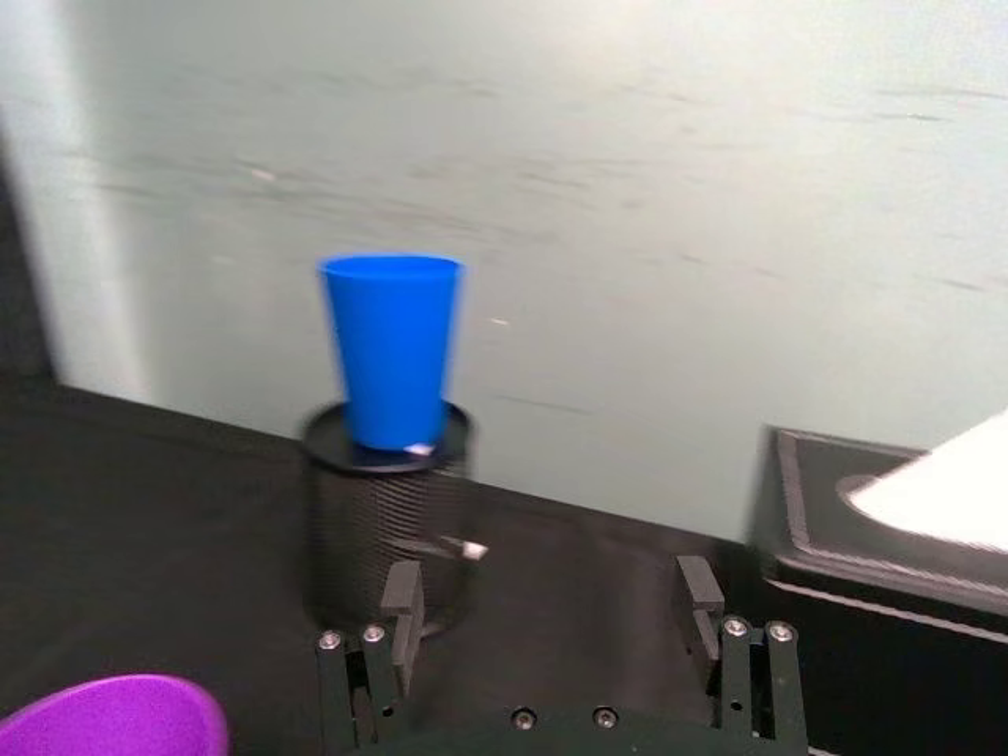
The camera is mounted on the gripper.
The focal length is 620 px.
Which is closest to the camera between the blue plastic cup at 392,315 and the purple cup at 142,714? The purple cup.
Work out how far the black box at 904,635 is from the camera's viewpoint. 213mm.
